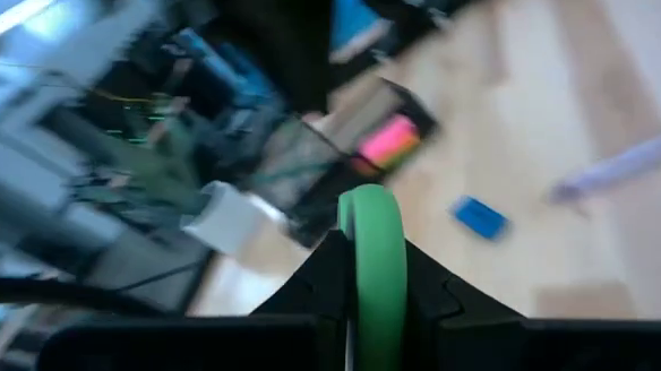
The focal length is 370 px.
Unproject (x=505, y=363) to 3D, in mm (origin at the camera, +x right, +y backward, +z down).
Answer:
(20, -42, 21)

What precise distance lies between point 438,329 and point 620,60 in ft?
1.127

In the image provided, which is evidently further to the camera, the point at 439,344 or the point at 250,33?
the point at 250,33

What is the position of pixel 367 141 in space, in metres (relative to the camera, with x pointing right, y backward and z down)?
(0.046, -0.460, -0.055)

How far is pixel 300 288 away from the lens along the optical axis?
6.9 cm

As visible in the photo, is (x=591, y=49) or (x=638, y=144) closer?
(x=638, y=144)

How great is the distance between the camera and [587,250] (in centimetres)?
22.1

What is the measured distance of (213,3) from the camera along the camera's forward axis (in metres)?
0.204

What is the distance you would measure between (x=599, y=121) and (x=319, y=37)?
0.735 ft

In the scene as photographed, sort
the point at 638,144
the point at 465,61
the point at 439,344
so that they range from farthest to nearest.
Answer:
the point at 465,61 > the point at 638,144 > the point at 439,344

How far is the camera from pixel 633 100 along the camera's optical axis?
26.4cm

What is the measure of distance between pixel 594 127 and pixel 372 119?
26.5 cm

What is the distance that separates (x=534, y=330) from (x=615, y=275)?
0.723 feet

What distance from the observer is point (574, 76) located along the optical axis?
31.8cm

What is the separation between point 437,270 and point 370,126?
41.8 centimetres

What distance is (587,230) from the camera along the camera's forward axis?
0.229 metres

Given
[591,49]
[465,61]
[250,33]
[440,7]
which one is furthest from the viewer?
[440,7]

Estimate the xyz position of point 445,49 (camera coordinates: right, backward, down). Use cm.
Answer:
(16.4, -52.0, -19.5)

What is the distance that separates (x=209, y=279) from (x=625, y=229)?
0.526 metres

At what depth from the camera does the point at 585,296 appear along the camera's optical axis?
8.13 inches

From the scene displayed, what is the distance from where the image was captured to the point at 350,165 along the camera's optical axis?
1.430 ft

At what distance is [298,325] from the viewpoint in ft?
0.118

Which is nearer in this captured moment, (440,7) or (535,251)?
(535,251)
